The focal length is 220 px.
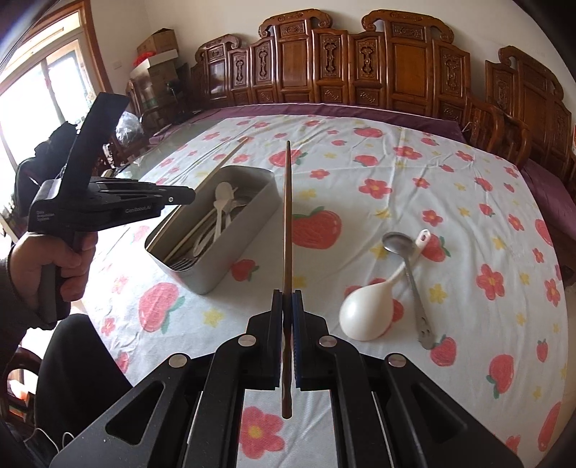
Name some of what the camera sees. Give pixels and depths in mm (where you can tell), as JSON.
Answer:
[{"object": "box", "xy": [248, 238], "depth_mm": 305}, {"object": "white ladle", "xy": [367, 313], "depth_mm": 198}, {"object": "metal spoon", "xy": [407, 270], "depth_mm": 235}, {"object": "dark brown chopstick", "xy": [287, 216]}]

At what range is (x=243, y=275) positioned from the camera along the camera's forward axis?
27.7 cm

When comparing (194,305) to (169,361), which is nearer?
(169,361)

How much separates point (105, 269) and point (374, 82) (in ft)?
4.558

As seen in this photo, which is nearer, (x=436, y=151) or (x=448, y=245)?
(x=448, y=245)

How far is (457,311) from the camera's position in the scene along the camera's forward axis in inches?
7.57

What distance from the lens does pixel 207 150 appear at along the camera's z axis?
0.589 meters

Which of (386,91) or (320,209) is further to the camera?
(386,91)

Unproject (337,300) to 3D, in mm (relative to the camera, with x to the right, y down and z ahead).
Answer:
(56, 63, 236)

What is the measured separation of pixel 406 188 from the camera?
1.119 ft

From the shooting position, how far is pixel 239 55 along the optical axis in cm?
117.1

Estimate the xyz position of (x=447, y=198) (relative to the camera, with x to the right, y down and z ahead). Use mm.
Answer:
(283, -79, 310)

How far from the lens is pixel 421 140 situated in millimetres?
457

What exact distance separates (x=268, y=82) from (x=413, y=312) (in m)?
1.569

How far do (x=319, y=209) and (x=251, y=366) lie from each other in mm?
290

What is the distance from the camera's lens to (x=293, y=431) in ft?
0.491

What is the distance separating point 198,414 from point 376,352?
194 mm

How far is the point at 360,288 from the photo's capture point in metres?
0.222
